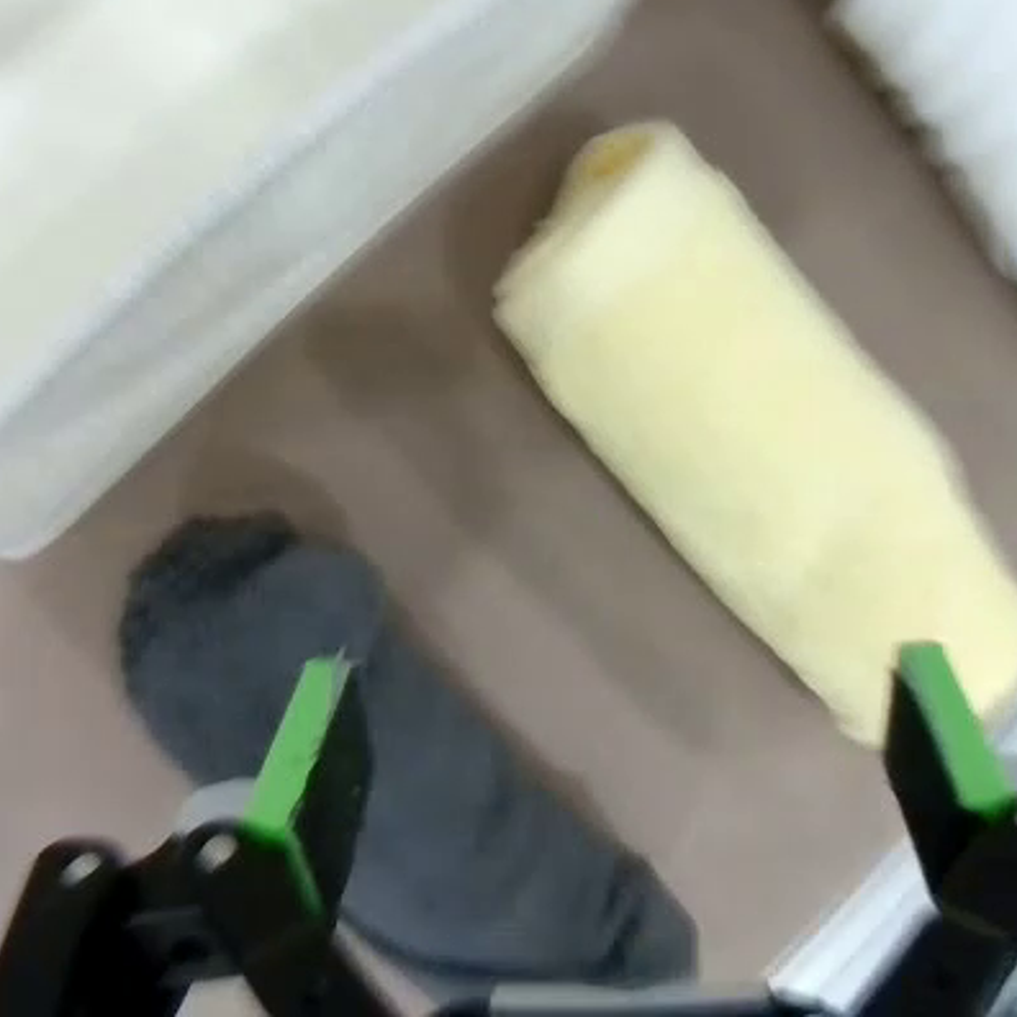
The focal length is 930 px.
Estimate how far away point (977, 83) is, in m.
0.302
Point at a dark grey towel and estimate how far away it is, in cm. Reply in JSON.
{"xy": [486, 887], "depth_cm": 22.9}
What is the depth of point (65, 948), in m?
0.075
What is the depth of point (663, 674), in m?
0.320
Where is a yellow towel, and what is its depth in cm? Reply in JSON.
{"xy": [661, 322], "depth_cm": 25.2}
